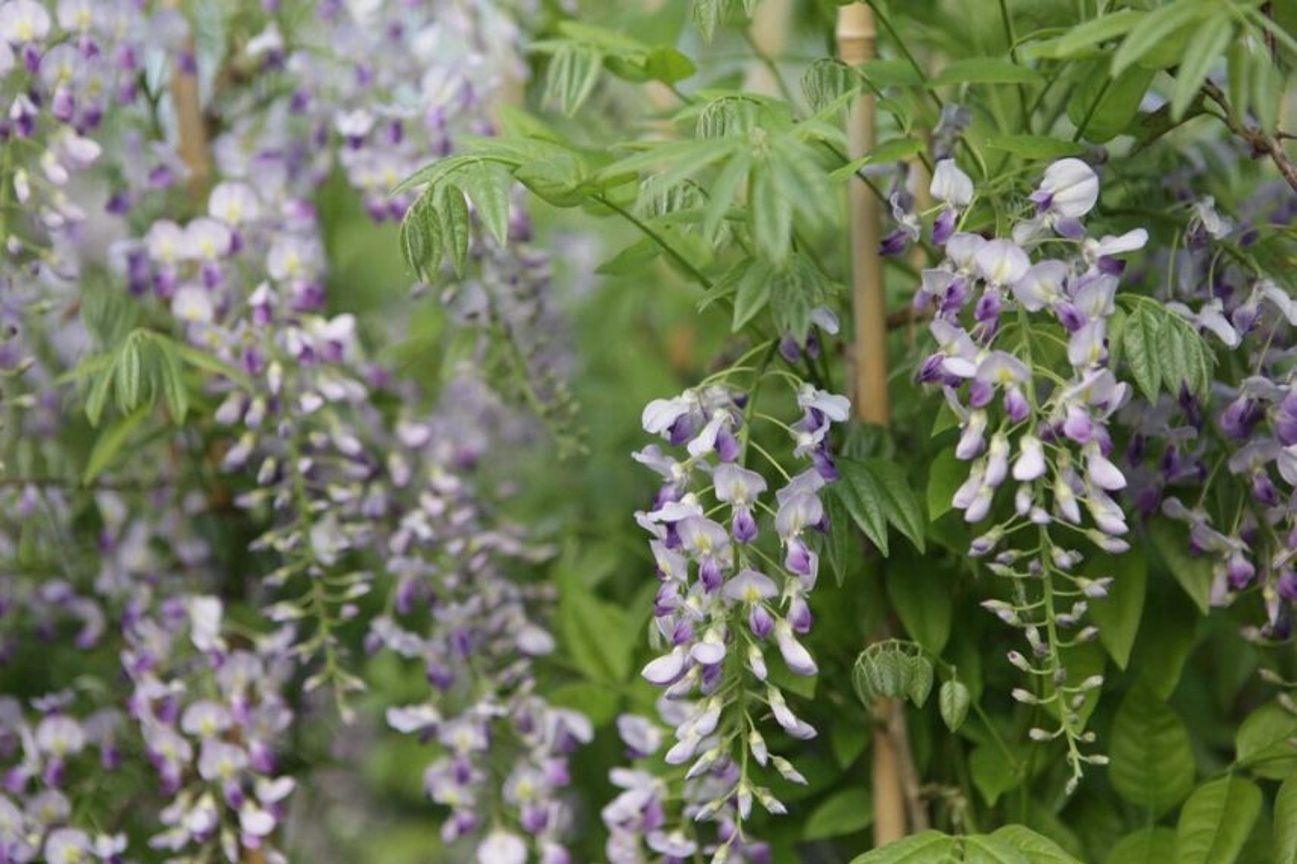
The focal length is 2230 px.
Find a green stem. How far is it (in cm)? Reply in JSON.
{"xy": [656, 240], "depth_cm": 84.9}
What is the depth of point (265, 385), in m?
1.003
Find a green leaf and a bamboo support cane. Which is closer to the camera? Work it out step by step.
Green leaf: at (1150, 754), depth: about 92.8 cm
Bamboo support cane: at (191, 126), depth: about 112.2 cm
Comparison: 92.8 < 112.2
Closer to the camera: green leaf
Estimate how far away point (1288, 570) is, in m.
0.853
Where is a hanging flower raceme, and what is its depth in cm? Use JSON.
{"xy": [1034, 419], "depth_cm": 78.5}
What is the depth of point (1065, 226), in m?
0.809
